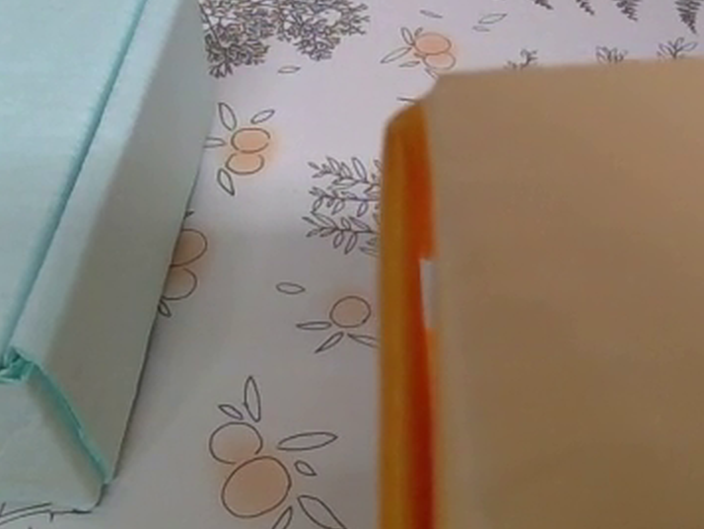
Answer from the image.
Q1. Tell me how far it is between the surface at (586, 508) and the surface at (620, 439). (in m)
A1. Approx. 0.007 meters.

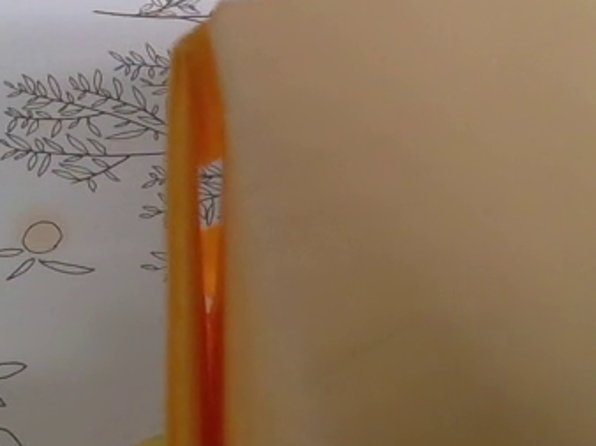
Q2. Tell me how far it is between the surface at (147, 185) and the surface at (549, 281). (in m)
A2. Approx. 0.107 meters.

